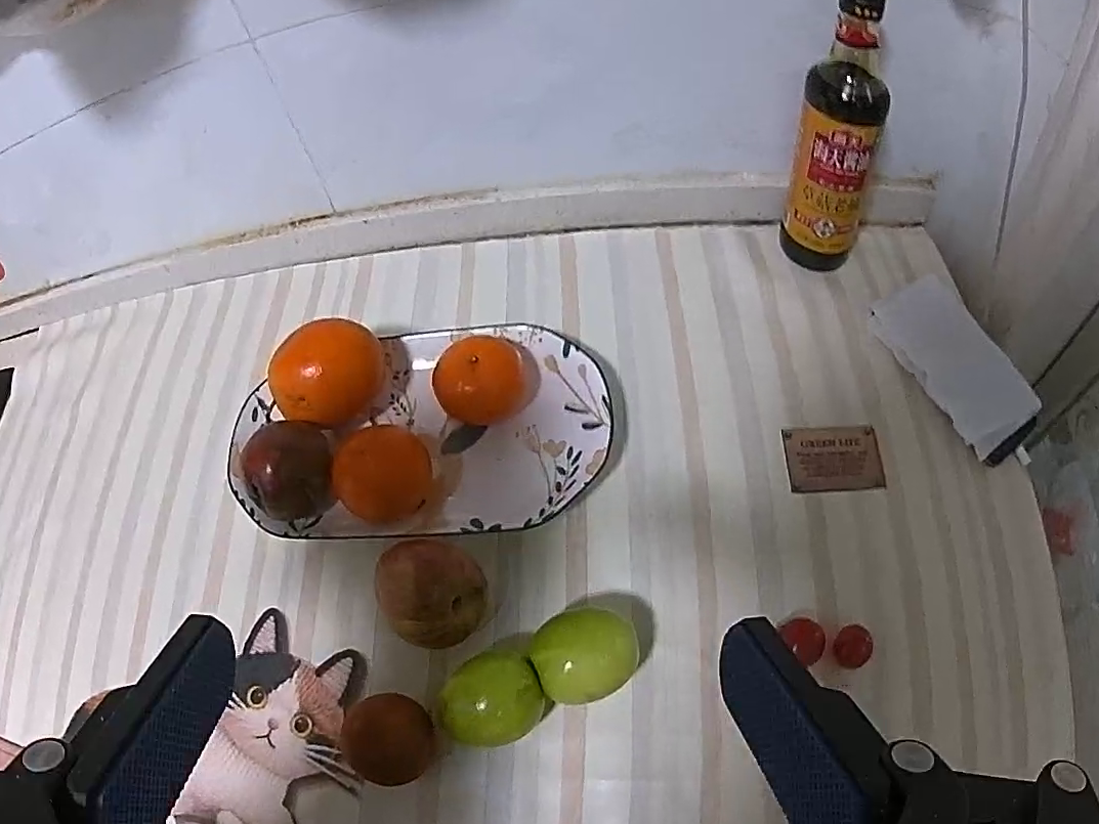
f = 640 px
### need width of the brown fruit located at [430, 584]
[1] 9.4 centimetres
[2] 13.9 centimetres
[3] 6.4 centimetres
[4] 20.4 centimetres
3

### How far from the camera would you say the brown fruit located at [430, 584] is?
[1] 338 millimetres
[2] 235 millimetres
1

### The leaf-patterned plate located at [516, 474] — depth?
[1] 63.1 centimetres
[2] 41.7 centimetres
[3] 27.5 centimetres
2

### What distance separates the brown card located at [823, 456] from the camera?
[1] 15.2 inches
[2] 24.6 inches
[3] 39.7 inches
1

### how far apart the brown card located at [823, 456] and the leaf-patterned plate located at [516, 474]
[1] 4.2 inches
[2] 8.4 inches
2

